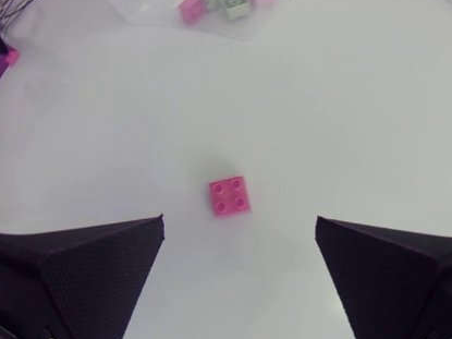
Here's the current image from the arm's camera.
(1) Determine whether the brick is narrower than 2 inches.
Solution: Yes
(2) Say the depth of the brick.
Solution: 8.5 inches
